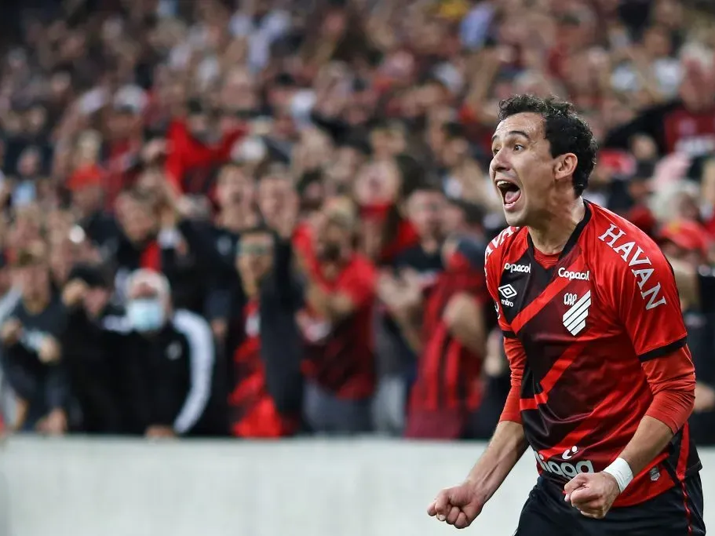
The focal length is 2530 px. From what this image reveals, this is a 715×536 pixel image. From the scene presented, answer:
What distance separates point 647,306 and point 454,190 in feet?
34.2

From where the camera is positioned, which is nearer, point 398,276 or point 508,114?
point 508,114

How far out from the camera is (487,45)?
23.8 meters

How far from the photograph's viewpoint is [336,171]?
768 inches

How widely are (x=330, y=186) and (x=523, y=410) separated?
386 inches

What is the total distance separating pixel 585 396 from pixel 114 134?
18.4 meters

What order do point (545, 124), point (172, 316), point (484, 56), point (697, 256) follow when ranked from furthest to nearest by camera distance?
point (484, 56) > point (172, 316) > point (697, 256) > point (545, 124)

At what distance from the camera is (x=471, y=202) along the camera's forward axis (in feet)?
55.4

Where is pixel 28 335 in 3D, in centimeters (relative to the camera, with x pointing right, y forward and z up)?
(-234, 1803, -48)

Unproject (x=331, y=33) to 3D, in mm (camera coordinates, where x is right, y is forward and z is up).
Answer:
(-280, 27344, 2533)

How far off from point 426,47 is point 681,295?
41.7 feet

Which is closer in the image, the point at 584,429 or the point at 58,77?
the point at 584,429

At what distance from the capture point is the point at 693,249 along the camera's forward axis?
13.8 meters

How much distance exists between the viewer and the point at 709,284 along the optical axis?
13351mm

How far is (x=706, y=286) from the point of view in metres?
13.3

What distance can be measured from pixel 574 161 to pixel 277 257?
24.6ft

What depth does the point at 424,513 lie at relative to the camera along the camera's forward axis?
14.3 m

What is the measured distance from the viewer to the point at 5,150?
29532 millimetres

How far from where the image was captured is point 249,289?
52.9ft

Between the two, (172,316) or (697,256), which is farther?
(172,316)

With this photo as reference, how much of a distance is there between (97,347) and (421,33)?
9784 mm

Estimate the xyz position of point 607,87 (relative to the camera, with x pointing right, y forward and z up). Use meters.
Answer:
(2.02, 20.47, 1.46)

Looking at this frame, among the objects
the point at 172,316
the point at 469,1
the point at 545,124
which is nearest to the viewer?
the point at 545,124
